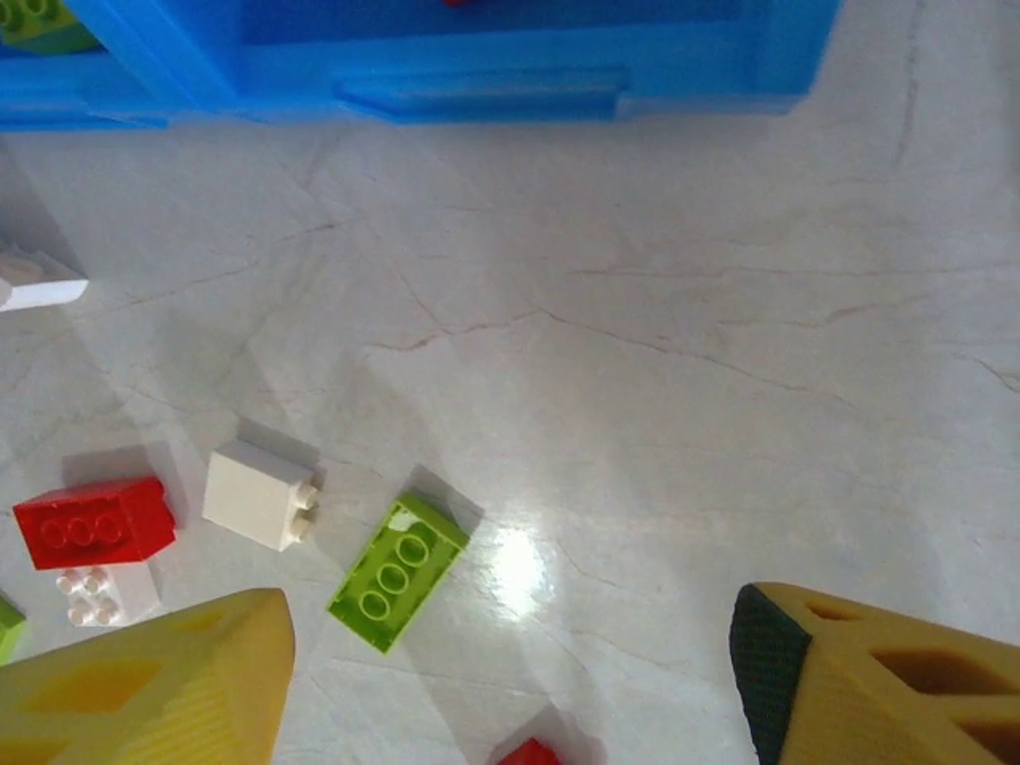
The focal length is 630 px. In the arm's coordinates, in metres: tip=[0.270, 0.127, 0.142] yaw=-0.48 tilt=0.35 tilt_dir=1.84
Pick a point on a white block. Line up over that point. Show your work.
White block: pixel (260, 494)
Spot straight below the gripper: (601, 410)
Gap right in the image ≈ -0.131 m
Gap up in the image ≈ -0.038 m
Image right, in the arm's axes = (cos(yaw), sin(yaw)) = (cos(-0.48), sin(-0.48)) = (0.887, -0.462)
Image up, in the arm's axes = (-sin(yaw), cos(yaw)) = (0.462, 0.887)
Move = gap right · image right + gap up · image up = -0.131 · (0.887, -0.462) + (-0.038) · (0.462, 0.887) = (-0.134, 0.027) m
Target = tip + move = (0.270, 0.127) + (-0.134, 0.027) = (0.136, 0.154) m
Length of the move = √((-0.134)² + 0.027²) = 0.137 m
Lined up already (within 0.02 m)? 0.137 ≥ 0.02, so no
